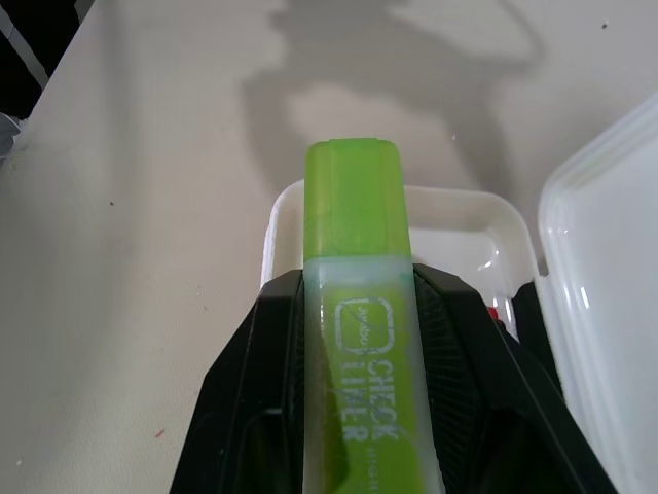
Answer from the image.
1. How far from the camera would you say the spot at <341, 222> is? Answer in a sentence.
The depth is 9.5 cm.
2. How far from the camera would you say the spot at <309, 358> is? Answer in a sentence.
The depth is 8.1 cm.
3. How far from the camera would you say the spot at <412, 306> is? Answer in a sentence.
The depth is 8.5 cm.
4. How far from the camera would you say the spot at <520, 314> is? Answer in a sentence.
The depth is 15.2 cm.
